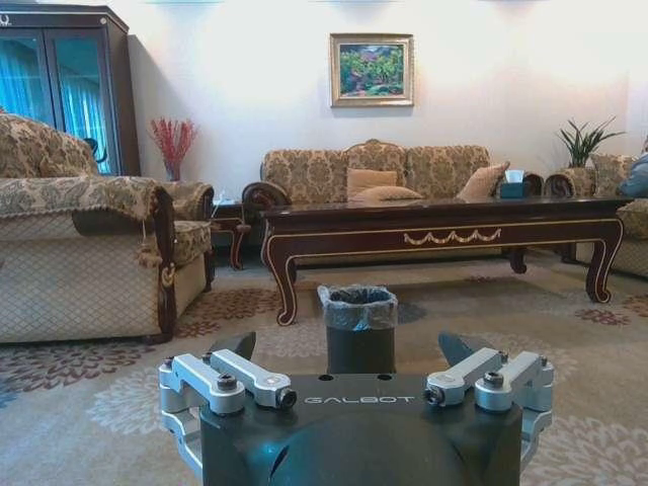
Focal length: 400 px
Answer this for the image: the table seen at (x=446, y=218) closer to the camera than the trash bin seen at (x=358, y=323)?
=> No
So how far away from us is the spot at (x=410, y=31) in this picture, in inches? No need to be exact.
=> 148
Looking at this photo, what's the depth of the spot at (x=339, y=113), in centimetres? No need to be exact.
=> 380
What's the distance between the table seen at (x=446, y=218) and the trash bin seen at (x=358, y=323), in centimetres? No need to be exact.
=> 85
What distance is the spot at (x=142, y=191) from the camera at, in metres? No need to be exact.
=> 1.41
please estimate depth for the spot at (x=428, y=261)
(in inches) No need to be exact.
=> 122
